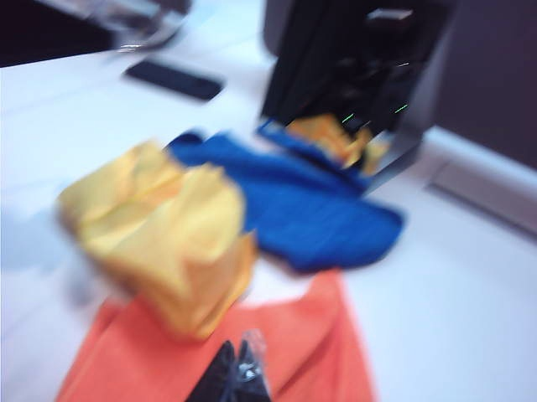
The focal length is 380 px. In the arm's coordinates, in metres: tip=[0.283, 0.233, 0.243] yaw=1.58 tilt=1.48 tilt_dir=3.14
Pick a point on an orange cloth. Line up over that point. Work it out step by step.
Orange cloth: at (294, 351)
Going straight down, the gripper lands: below the image
Gap right in the image ≈ 0.045 m
Gap up in the image ≈ 0.106 m
Image right, in the arm's axes = (cos(yaw), sin(yaw)) = (cos(1.58), sin(1.58)) = (-0.009, 1.000)
Image up, in the arm's axes = (-sin(yaw), cos(yaw)) = (-1.000, -0.009)
Move = gap right · image right + gap up · image up = 0.045 · (-0.009, 1.000) + 0.106 · (-1.000, -0.009) = (-0.106, 0.044) m
Goal = tip + move = (0.283, 0.233) + (-0.106, 0.044) = (0.177, 0.277) m
Length of the move = √((-0.106)² + 0.044²) = 0.115 m
Lined up before moving (within 0.02 m)? 0.115 ≥ 0.02, so no
